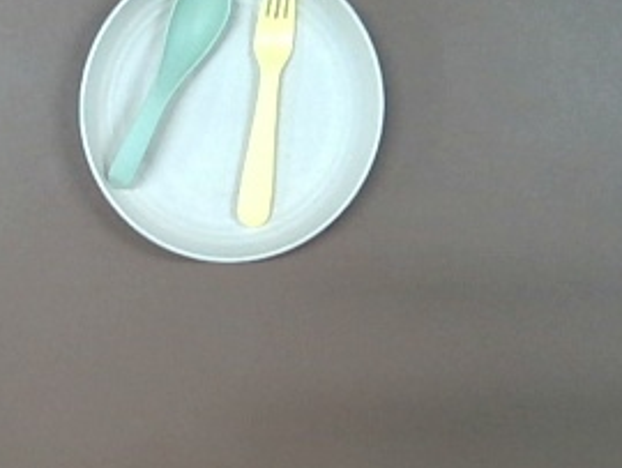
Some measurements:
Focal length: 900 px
### How far does the plate seen at <215, 167> lie from the point of view of this shot?
[a] 62 cm
[b] 116 cm
[a]

### Give the depth of the spot at pixel <150, 194> relative to the camera.
[a] 29 cm
[b] 62 cm
[b]

### Guess how far the spot at pixel <535, 197> is from the lens.
[a] 66 cm
[b] 282 cm
[c] 32 cm
[d] 137 cm
[a]

### distance from camera to the spot at pixel <300, 333>?
[a] 65 cm
[b] 137 cm
[c] 31 cm
[d] 289 cm
[a]

### Judge whether the spot at pixel <150, 466> lies more than 30 cm away from the camera.
[a] No
[b] Yes
[b]

